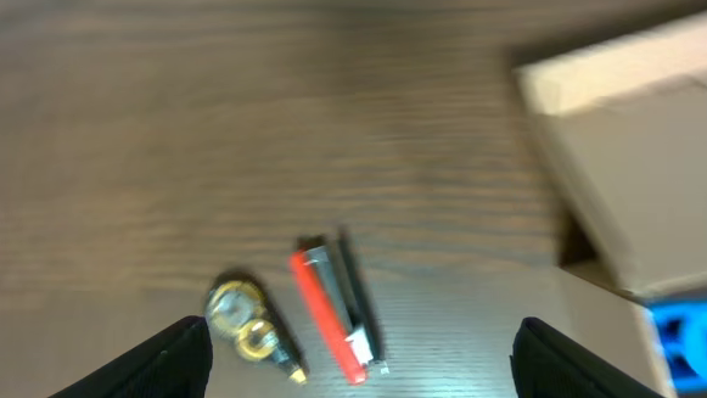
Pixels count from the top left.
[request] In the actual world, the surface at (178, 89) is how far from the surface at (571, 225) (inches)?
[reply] 12.6 inches
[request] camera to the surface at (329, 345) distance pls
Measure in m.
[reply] 0.282 metres
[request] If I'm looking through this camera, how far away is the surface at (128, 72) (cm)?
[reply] 32.1 centimetres
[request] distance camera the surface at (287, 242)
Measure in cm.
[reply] 30.6 centimetres
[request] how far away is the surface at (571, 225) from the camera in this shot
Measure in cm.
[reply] 28.4 centimetres
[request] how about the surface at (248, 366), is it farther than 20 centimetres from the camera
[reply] Yep
